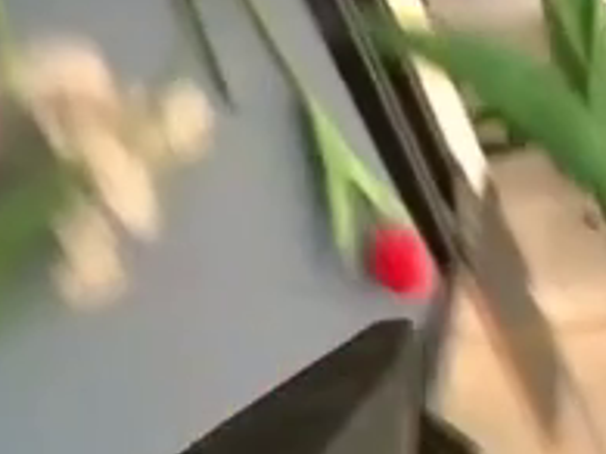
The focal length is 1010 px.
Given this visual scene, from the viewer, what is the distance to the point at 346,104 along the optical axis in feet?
2.151

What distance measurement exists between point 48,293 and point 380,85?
1.089ft

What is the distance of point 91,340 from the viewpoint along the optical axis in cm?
42.0

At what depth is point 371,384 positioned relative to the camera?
8.8cm

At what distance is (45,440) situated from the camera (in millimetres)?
392

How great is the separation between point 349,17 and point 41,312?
328 millimetres

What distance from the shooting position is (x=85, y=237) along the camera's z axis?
0.424 m

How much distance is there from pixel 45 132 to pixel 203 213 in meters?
0.105

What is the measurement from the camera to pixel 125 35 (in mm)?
466

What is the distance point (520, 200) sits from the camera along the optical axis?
364.4cm

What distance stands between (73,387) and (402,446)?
1.073 feet

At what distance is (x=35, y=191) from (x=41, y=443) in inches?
3.60

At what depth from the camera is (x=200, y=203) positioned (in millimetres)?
499

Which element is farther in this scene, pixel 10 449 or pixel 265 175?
pixel 265 175

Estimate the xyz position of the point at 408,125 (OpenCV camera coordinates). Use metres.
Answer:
(0.076, -0.071, 0.714)

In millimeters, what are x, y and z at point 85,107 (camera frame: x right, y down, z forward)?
(-84, -49, 434)

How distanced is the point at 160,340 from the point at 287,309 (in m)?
0.111

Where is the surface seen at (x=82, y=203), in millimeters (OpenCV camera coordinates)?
(-83, -9, 424)

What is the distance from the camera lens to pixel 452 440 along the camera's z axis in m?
0.667
